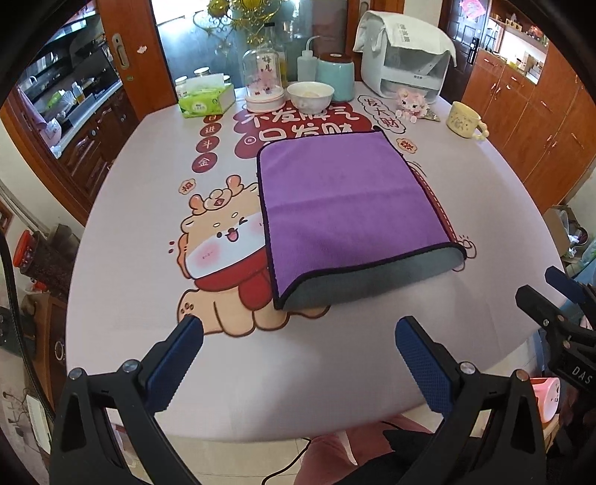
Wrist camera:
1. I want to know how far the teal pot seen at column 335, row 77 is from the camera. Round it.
45cm.
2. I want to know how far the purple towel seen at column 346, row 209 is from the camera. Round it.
34cm.
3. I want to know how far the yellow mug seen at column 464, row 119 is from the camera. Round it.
42cm.
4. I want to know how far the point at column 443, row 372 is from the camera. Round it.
6cm.
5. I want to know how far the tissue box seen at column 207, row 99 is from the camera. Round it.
46cm.
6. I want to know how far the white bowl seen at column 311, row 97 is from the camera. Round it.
42cm.
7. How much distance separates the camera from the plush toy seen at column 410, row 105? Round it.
45cm.
